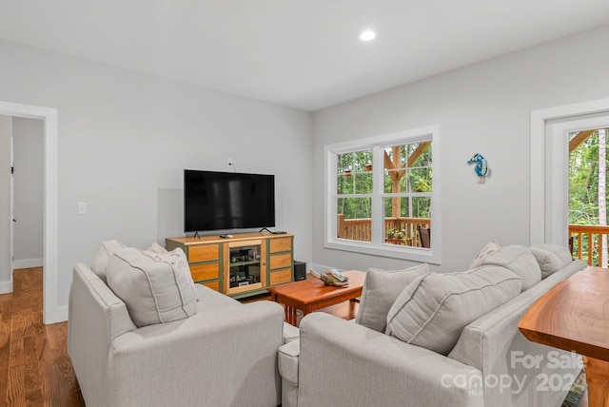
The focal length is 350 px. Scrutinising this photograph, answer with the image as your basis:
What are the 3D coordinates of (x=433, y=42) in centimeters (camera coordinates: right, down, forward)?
(115, -143, 311)

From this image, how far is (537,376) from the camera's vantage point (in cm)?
150

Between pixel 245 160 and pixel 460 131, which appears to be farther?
pixel 245 160

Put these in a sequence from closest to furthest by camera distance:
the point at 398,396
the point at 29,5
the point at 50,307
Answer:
the point at 398,396 → the point at 29,5 → the point at 50,307

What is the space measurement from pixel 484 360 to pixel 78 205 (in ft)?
12.1

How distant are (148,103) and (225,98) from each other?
974 mm

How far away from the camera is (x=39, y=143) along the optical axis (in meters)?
6.00

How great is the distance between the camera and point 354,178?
509 centimetres

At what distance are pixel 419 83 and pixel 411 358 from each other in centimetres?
360

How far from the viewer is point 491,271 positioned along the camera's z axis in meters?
1.54

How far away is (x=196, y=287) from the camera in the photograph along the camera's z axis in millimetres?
2826

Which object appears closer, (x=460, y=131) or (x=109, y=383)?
(x=109, y=383)

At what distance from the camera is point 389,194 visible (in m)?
4.59

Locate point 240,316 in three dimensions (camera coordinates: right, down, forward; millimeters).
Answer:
(-310, 544, 1688)

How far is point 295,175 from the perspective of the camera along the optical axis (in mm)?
5266

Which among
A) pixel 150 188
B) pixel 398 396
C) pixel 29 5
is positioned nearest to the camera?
pixel 398 396

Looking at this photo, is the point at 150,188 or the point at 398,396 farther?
the point at 150,188

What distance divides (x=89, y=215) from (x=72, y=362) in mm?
1731

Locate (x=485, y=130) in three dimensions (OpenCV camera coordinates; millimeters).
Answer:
(1826, -733, 3523)

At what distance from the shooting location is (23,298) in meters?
4.13

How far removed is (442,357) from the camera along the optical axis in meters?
1.18

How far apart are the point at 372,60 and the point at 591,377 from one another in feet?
10.2

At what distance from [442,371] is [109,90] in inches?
154
